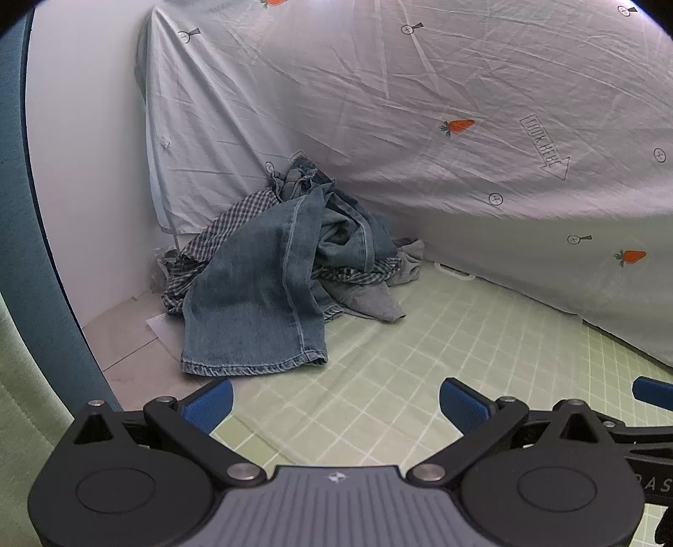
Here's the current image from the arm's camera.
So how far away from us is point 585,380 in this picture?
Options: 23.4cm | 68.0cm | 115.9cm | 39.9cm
39.9cm
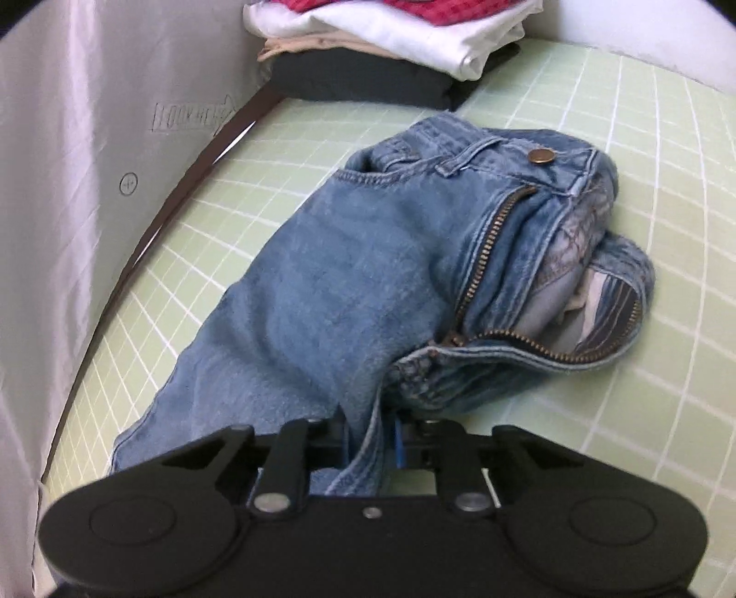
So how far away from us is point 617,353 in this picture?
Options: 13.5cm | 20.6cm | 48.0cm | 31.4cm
13.5cm
